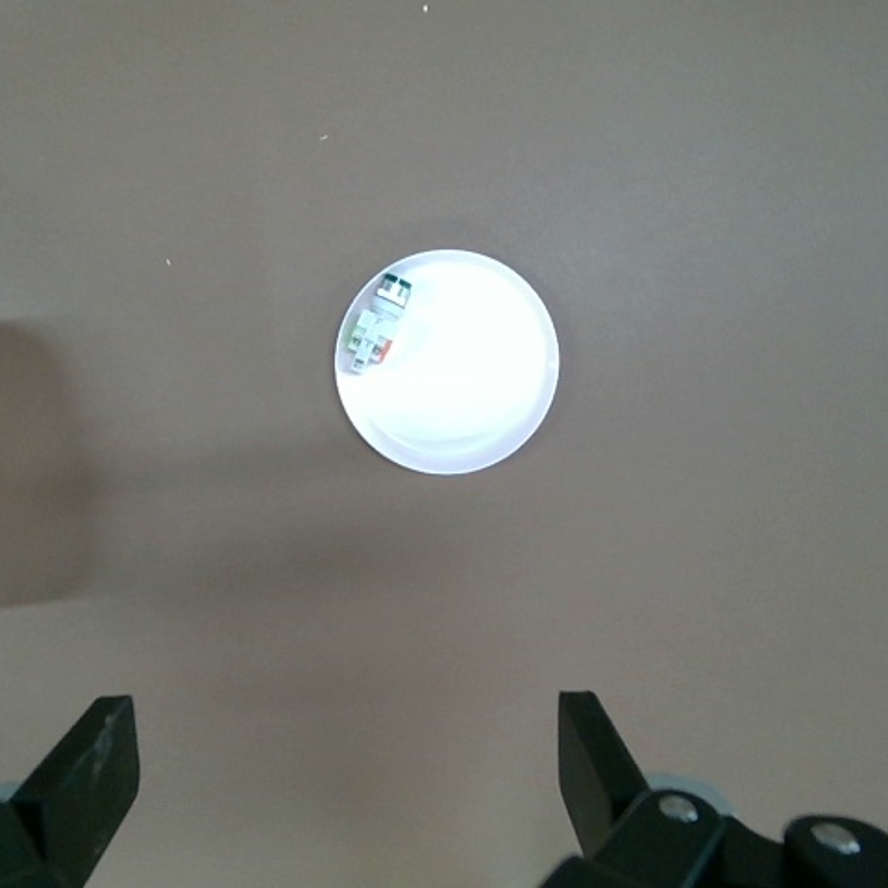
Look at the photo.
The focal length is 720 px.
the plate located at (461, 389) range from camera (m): 0.605
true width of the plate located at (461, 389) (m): 0.183
